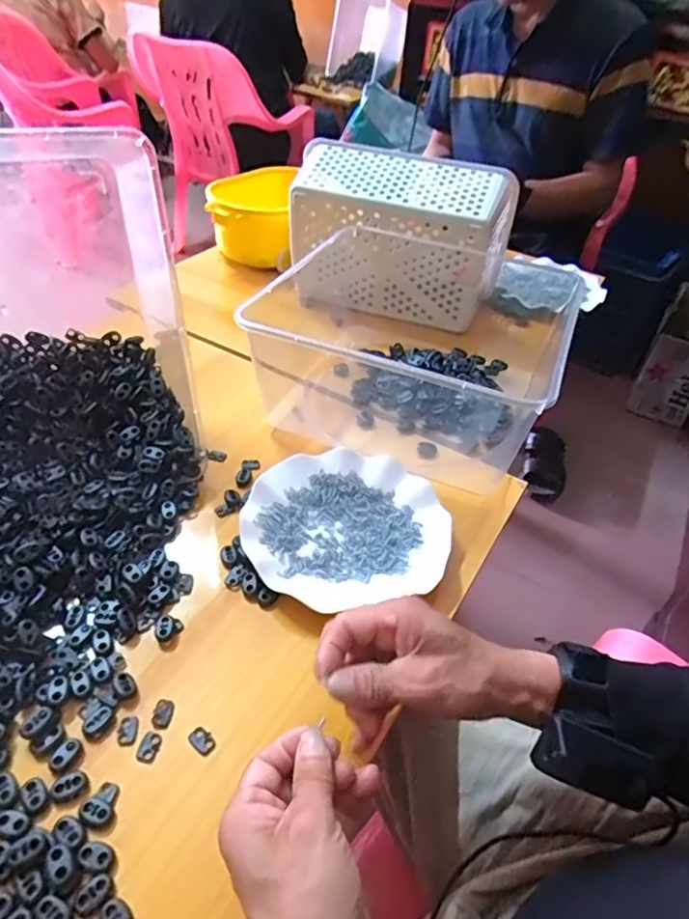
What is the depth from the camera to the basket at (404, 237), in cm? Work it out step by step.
Edge pixels: (289, 200), (506, 250)
Actual size across the view ≈ 31.3 cm
Size in the image = √((506 - 289)² + (250 - 200)²) = 223 px
Focal length ≈ 570 px
Depth = focal length · actual size / size in the image = 570 · 31.3 / 223 = 80.0 cm
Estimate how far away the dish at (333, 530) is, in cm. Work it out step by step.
Edge pixels: (239, 530), (453, 530)
Actual size across the view ≈ 19.5 cm
Size in the image = 453 - 239 = 214 px
Depth = focal length · actual size / size in the image = 570 · 19.5 / 214 = 51.9 cm
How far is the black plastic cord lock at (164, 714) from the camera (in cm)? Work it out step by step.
Edge pixels: (167, 699), (157, 730)
Actual size across the view ≈ 2.2 cm
Size in the image = √((167 - 157)² + (730 - 699)²) = 33 px
Depth = focal length · actual size / size in the image = 570 · 2.2 / 33 = 38.0 cm
